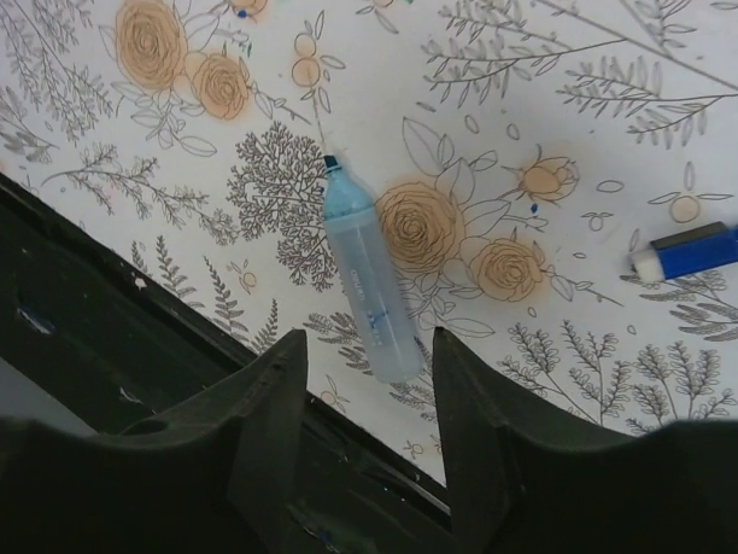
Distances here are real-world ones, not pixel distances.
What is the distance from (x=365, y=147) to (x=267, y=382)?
122mm

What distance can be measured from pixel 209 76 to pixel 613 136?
166mm

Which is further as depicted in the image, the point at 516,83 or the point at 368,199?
the point at 368,199

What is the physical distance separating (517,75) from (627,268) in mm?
81

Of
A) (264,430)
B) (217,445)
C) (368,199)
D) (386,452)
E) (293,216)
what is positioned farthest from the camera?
(386,452)

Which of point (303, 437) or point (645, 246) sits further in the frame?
point (303, 437)

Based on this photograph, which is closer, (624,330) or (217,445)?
(217,445)

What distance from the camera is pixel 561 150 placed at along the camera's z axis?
0.555 feet

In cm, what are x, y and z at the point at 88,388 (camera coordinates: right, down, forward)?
(-18.9, 7.5, 31.7)

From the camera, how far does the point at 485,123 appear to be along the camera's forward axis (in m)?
0.17

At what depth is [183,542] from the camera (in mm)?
62

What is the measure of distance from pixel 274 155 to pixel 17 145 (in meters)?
0.17

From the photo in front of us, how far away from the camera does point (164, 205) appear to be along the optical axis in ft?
0.79

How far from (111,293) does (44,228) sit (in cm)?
5.8

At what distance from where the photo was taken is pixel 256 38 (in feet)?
0.64

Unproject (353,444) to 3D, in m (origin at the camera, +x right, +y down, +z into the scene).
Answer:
(-0.008, 0.091, 0.256)

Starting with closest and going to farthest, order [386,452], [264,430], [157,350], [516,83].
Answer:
1. [264,430]
2. [516,83]
3. [386,452]
4. [157,350]

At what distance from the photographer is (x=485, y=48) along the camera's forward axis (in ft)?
0.55

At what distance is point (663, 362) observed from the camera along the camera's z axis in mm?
181

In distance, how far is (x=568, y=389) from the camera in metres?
0.20

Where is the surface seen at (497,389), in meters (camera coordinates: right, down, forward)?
(0.026, 0.023, 0.095)

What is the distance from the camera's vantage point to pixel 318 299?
22.7cm

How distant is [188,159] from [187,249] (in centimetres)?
4.6
